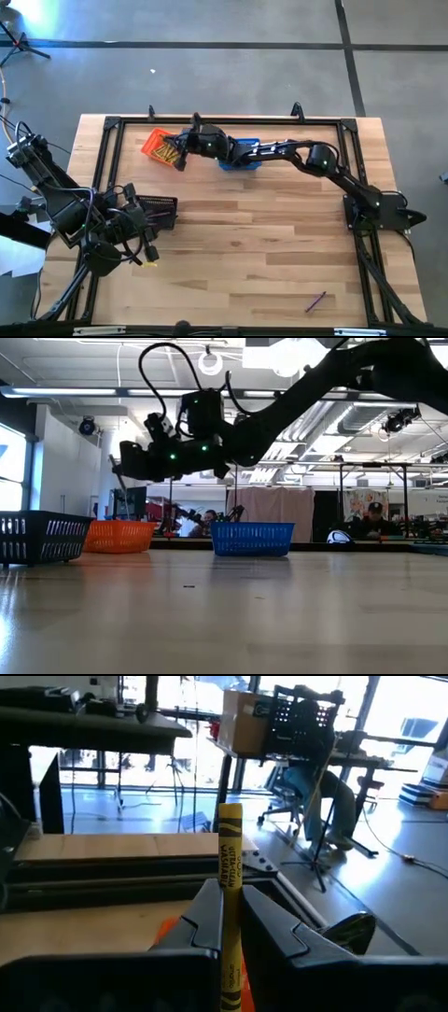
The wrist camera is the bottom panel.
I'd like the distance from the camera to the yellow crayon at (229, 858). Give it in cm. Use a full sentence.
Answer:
The yellow crayon at (229, 858) is at a depth of 10.1cm.
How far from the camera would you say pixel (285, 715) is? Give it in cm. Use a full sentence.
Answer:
Along the camera's viewing axis, pixel (285, 715) is 190.0cm out.
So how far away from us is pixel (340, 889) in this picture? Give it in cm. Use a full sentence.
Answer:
Along the camera's viewing axis, pixel (340, 889) is 216.1cm out.
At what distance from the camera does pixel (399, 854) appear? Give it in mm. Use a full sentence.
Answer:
Pixel (399, 854) appears at a camera distance of 2867mm.
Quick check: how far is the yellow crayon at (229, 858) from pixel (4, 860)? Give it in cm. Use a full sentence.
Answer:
The distance from the yellow crayon at (229, 858) to pixel (4, 860) is 33.1cm.
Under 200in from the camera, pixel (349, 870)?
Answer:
Yes.
